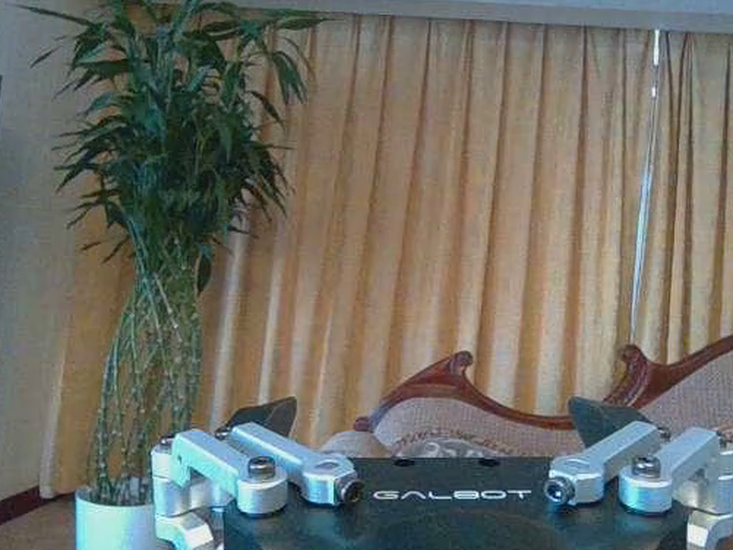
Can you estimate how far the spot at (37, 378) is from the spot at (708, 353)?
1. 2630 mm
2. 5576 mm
1
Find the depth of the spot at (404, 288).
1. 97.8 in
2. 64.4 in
1
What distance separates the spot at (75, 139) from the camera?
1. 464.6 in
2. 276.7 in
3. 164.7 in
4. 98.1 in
4
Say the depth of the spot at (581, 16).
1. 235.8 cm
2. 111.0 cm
1
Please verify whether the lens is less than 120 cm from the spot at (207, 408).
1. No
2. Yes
1
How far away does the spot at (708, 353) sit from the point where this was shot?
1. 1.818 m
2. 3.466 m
1
